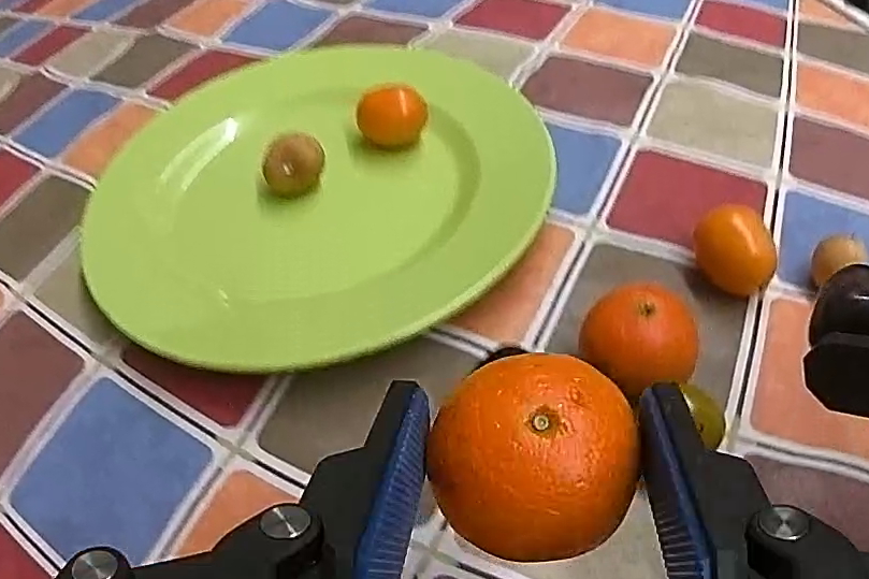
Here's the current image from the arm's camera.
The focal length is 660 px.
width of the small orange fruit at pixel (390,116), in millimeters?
~35 millimeters

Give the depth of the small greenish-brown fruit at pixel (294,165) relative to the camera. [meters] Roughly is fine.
~0.28 meters

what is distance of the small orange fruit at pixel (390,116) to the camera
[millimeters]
~302 millimeters

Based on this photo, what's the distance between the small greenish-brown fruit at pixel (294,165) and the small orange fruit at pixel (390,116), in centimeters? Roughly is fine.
~5 centimeters

